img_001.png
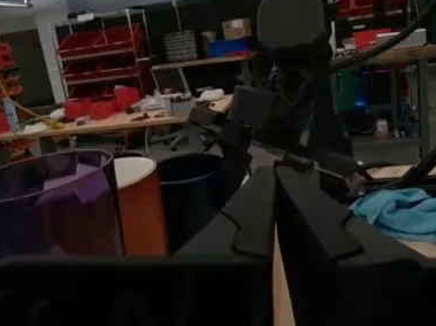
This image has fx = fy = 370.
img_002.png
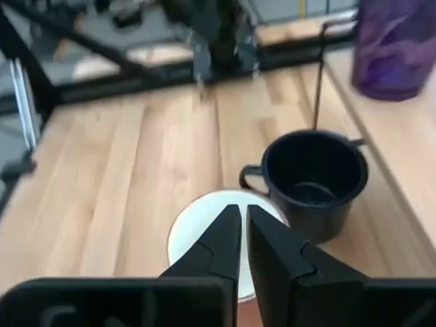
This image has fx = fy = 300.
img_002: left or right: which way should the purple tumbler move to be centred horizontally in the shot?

Left.

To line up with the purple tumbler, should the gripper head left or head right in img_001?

Left.

